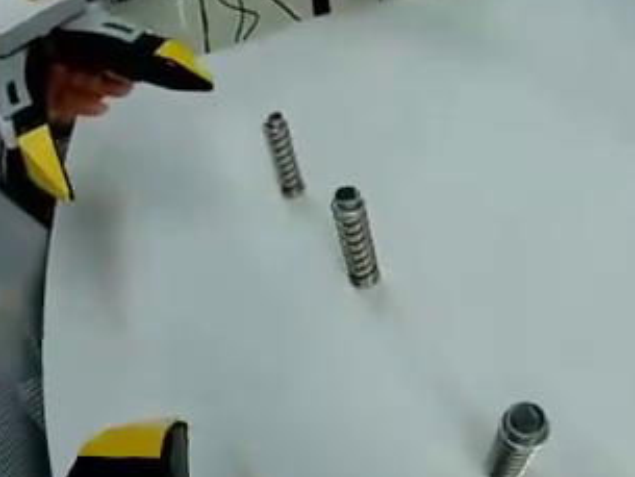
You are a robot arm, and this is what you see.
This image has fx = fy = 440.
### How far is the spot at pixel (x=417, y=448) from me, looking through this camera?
Around 16.5 centimetres

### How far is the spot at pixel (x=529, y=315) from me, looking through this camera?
Around 20.3 centimetres

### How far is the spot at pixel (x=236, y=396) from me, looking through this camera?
Around 20.2 centimetres

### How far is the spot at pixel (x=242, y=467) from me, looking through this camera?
Around 17.3 centimetres

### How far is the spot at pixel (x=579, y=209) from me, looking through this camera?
Around 25.7 centimetres

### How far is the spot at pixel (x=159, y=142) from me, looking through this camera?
Around 44.3 centimetres

